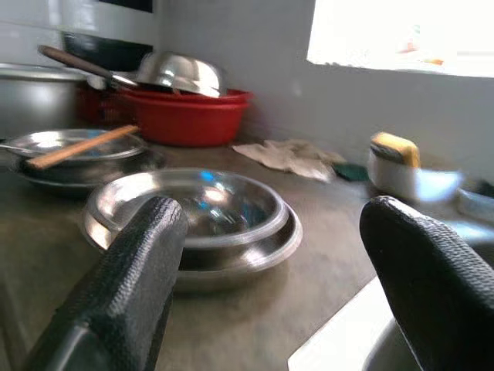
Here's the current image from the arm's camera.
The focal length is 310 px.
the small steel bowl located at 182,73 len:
18.0 cm
